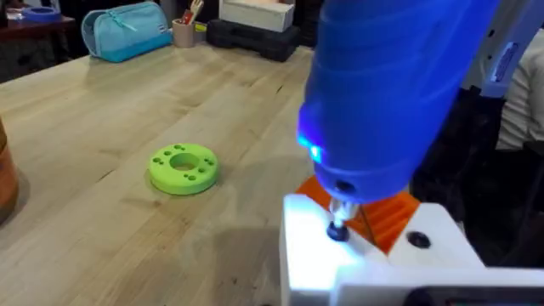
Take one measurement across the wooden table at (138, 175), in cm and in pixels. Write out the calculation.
True size ≈ 35.6 cm
Edges: (25, 175), (308, 175)
Size in pixels = 308 - 25 = 283 px
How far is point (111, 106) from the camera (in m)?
0.523
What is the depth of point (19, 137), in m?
0.426
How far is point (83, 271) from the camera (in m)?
0.282
